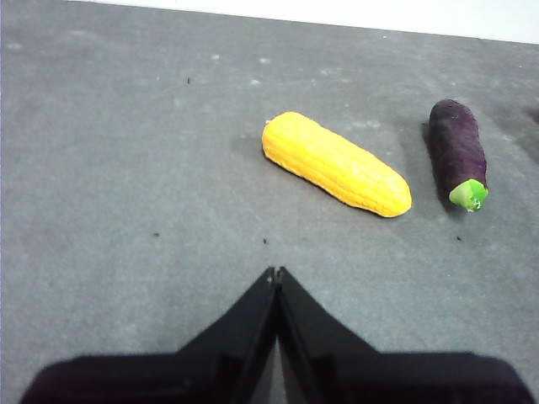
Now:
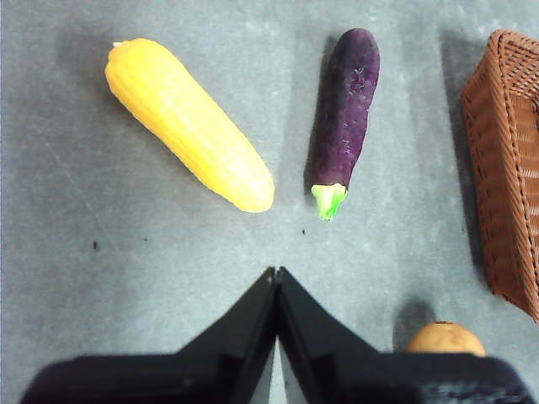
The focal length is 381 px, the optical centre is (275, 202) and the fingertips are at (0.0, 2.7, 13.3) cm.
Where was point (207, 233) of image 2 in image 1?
[357, 236]
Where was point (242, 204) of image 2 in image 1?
[384, 201]
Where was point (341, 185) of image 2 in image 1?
[476, 180]
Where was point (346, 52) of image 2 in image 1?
[438, 112]
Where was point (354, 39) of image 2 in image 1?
[441, 103]
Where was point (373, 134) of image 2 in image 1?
[498, 171]
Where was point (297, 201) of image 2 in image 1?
[441, 216]
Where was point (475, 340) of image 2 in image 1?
out of view
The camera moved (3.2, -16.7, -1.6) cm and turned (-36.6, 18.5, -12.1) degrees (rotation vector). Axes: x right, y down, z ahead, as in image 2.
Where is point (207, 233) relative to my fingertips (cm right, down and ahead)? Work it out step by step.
Match in image 1: (357, 236)
Lens distortion: small
Corrected for the turn = (357, 236) rotated by (36.6, -18.5, 12.1) degrees = (251, -24)
Disparity in y = -24 - 233 = -257 px
Pixels from centre = -24 - 202 = -226 px
Depth = (focal length · move down - pixels from centre · move ahead) / disparity = (381 · (-16.7) - (-226) · (-1.6)) / (-257) = (-6362.7 - 361.6) / (-257) = -6724.3 / (-257) = 26.2 cm
Right of the camera = (x - centre x) · depth / focal length = (207 - 275) · 26.2 / 381 = -4.7 cm
Down from the camera = (y - centre y) · depth / focal length = (233 - 202) · 26.2 / 381 = 2.1 cm
From the fingertips = (right, down, depth) - fingertips = (-4.7, 2.1, 26.2) - (0.0, 2.7, 13.3) = (-4.7, -0.6, 12.9) cm
Is that point where the fingertips would close? no
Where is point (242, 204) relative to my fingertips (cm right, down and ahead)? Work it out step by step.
Match in image 1: (384, 201)
Lens distortion: small
Corrected for the turn = (384, 201) rotated by (36.6, -18.5, 12.1) degrees = (292, -60)
Disparity in y = -60 - 204 = -264 px
Pixels from centre = -60 - 202 = -262 px
Depth = (focal length · move down - pixels from centre · move ahead) / disparity = (381 · (-16.7) - (-262) · (-1.6)) / (-264) = (-6362.7 - 419.2) / (-264) = -6781.9 / (-264) = 25.7 cm
Right of the camera = (x - centre x) · depth / focal length = (242 - 275) · 25.7 / 381 = -2.2 cm
Down from the camera = (y - centre y) · depth / focal length = (204 - 202) · 25.7 / 381 = 0.1 cm
From the fingertips = (right, down, depth) - fingertips = (-2.2, 0.1, 25.7) - (0.0, 2.7, 13.3) = (-2.2, -2.6, 12.4) cm
Is that point where the fingertips would close? no
